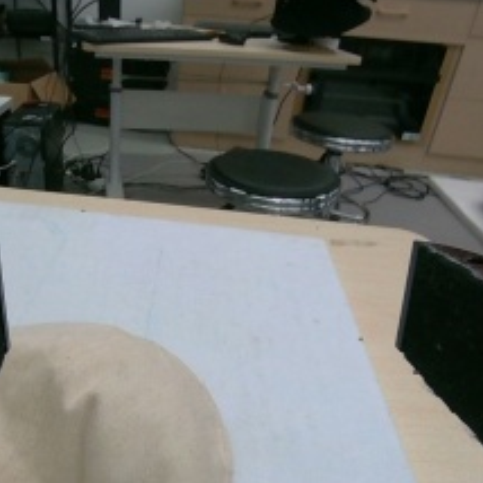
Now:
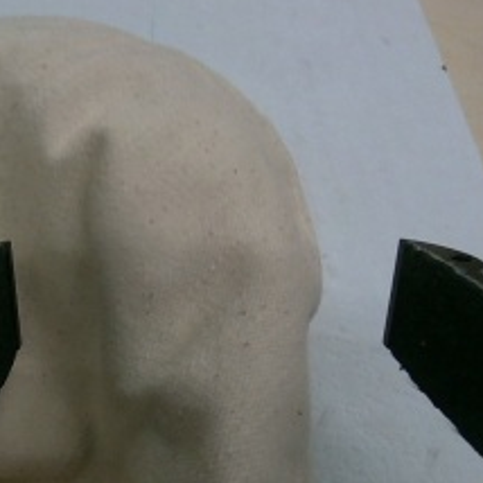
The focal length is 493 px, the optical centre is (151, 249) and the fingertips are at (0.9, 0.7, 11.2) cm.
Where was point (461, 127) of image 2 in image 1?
[371, 383]
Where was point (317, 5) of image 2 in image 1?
[266, 297]
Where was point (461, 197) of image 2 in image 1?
[369, 437]
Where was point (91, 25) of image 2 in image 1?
[99, 330]
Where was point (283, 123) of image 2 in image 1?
[232, 383]
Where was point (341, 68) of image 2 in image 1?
[281, 342]
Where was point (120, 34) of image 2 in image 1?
[115, 335]
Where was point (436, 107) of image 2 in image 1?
[352, 368]
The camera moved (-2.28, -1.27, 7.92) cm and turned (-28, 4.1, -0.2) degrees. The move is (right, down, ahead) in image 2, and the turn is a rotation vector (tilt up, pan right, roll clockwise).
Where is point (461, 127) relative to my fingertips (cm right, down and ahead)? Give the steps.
Match in image 1: (371, 383)
Lens distortion: small
With the camera's turn undone = (371, 383) rotated by (28, -4.1, 0.2) degrees = (327, 137)
Disparity in x = 327 − 461 = -134 px
Pixels from centre = 327 − 151 = 176 px
Depth = (focal length × move right − pixels from centre × move ahead) / disparity = (493 × (-2.28) − 176 × 7.92) / (-134) = (-1124.04 − 1393.92) / (-134) = -2517.96 / (-134) = 18.8 cm
Right of the camera ≈ 12.0 cm
Down from the camera ≈ -4.7 cm
From the fingertips = (right, down, depth) − fingertips = (12.0, -4.7, 18.8) − (0.9, 0.7, 11.2) = (11.1, -5.4, 7.6) cm
If I closed now, would that point be between the fingertips? no
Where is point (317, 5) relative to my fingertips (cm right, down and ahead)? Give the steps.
Match in image 1: (266, 297)
Lens distortion: small
With the camera's turn undone = (266, 297) rotated by (28, -4.1, 0.2) degrees = (236, 47)
Disparity in x = 236 − 317 = -81 px
Pixels from centre = 236 − 151 = 85 px
Depth = (focal length × move right − pixels from centre × move ahead) / disparity = (493 × (-2.28) − 85 × 7.92) / (-81) = (-1124.04 − 673.2) / (-81) = -1797.24 / (-81) = 22.2 cm
Right of the camera ≈ 7.5 cm
Down from the camera ≈ -11.2 cm
From the fingertips = (right, down, depth) − fingertips = (7.5, -11.2, 22.2) − (0.9, 0.7, 11.2) = (6.6, -11.9, 11.0) cm
If I closed now, would that point be between the fingertips? no
